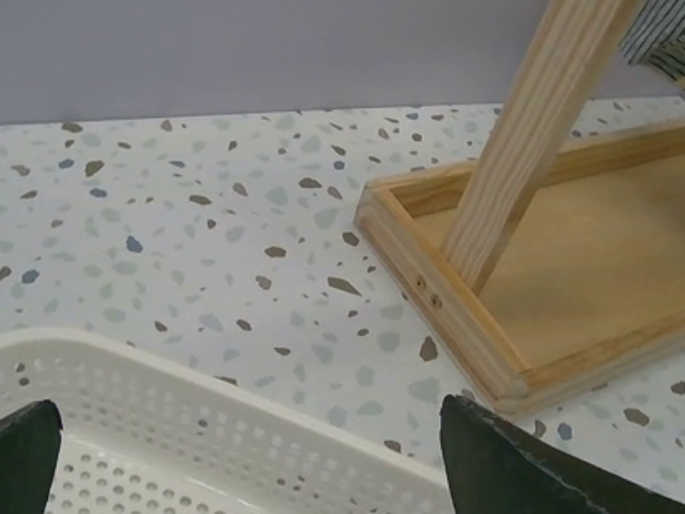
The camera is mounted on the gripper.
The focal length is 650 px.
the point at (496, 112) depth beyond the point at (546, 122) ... 41 centimeters.
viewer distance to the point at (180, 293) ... 52 centimeters.
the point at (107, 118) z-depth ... 66 centimeters.
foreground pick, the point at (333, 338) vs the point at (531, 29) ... The point at (333, 338).
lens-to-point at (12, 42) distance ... 57 centimeters.
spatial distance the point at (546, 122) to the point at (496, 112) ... 42 centimeters.
